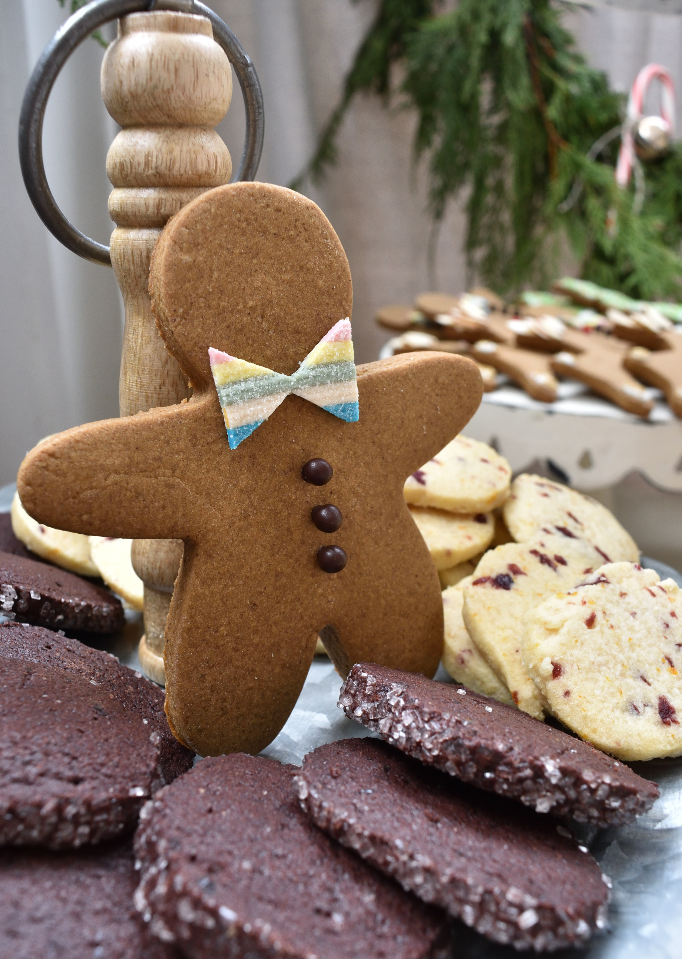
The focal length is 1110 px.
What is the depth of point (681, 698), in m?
0.25
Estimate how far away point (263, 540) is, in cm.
23.8
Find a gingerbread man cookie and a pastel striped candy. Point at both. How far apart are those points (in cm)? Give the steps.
Gingerbread man cookie: pixel (267, 478), depth ≈ 23.7 cm
Pastel striped candy: pixel (271, 387), depth ≈ 23.3 cm
Offset across the image ≈ 1.9 cm
Depth offset = 23.7 - 23.3 = 0.4 cm
Total distance = √(offset across the image² + depth offset²) = √(1.9² + 0.4²) = 1.9 cm
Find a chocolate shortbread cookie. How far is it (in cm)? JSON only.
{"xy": [494, 746], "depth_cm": 21.0}
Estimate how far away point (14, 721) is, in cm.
21.6
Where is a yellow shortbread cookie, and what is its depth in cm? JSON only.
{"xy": [516, 599], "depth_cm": 27.4}
